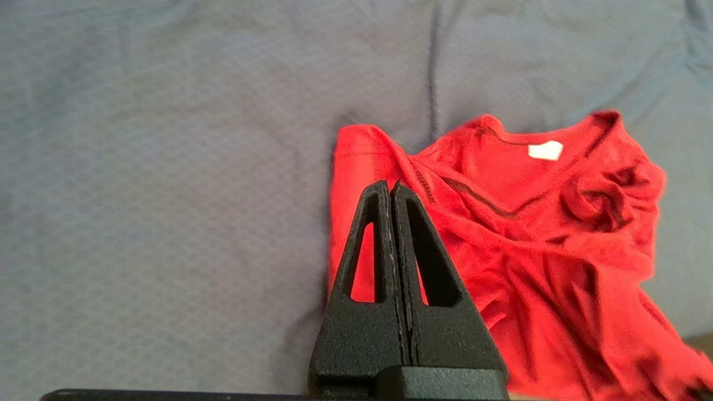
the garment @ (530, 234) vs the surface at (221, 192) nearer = The surface at (221, 192).
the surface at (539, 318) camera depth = 271 millimeters.
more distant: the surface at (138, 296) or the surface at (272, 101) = The surface at (272, 101).
